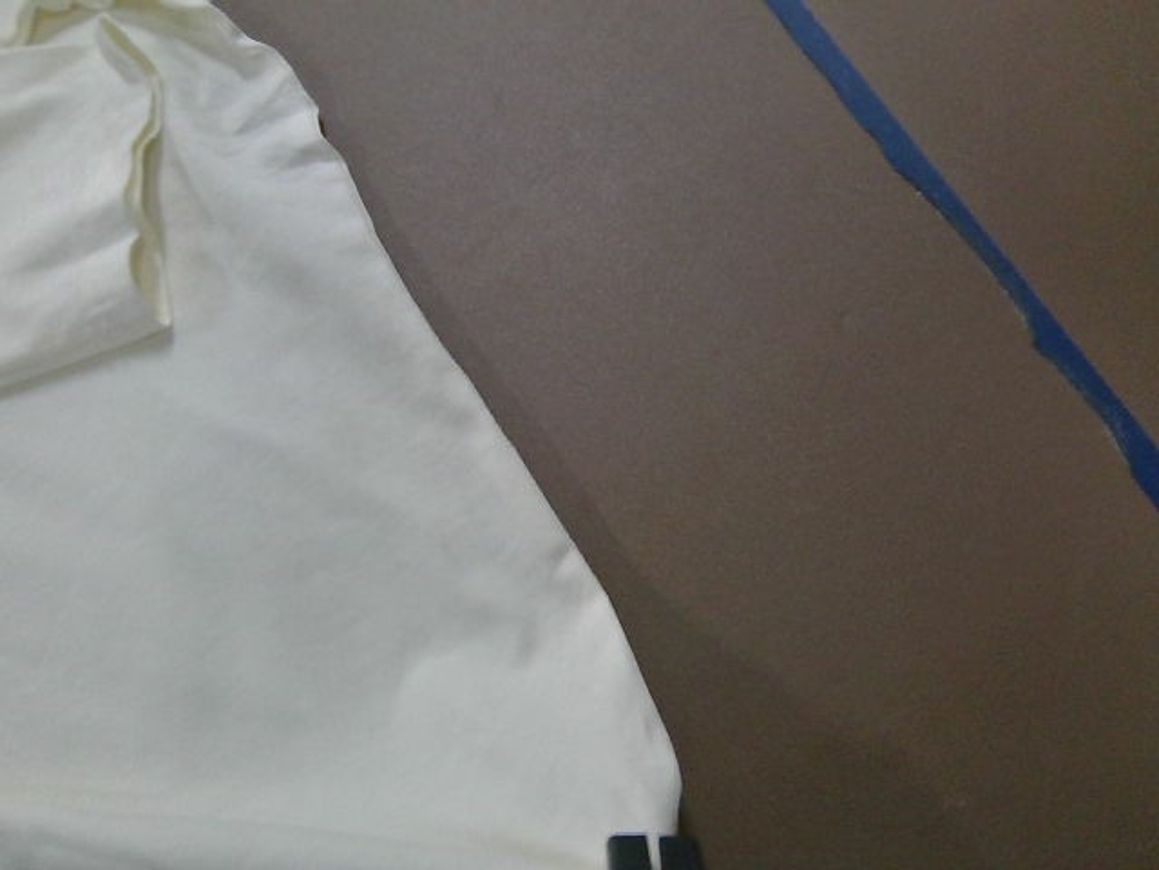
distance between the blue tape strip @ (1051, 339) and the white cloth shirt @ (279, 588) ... 22.4 centimeters.
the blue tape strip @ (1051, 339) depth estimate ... 23.1 centimeters.
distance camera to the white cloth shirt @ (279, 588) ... 23.1 centimeters.
